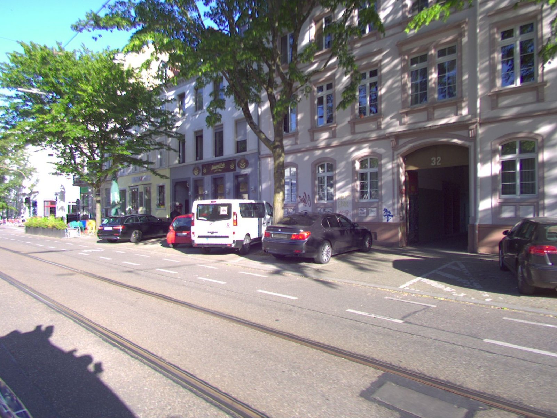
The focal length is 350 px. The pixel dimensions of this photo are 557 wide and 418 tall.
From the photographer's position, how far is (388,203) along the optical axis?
14.4 m

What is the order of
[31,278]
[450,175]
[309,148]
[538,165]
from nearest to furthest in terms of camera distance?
1. [31,278]
2. [538,165]
3. [309,148]
4. [450,175]

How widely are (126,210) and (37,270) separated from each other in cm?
2168

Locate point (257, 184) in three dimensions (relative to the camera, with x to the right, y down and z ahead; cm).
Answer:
(-121, -135, 1940)

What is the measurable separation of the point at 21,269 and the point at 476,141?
48.9 feet

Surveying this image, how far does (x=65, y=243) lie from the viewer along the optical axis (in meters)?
20.3

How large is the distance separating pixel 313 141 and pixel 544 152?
8.88 m

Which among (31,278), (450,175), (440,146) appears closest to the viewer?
(31,278)

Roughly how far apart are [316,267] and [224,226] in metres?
3.54

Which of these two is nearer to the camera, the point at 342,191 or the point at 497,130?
the point at 497,130

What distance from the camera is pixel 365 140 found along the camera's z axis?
14886 mm

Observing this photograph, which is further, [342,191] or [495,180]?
[342,191]

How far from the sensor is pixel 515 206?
11.6 metres

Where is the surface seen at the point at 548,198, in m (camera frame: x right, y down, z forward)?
(8.31, -0.33, 10.98)

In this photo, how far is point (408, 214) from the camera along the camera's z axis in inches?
574

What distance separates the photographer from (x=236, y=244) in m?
11.7

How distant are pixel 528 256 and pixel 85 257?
1327 centimetres

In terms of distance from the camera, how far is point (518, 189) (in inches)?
458

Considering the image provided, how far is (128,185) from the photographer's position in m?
29.8

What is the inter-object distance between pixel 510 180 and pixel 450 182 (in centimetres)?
730

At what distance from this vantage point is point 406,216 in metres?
14.5

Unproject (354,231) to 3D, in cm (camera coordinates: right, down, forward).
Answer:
(256, 73, 1183)

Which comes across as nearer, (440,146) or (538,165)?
(538,165)
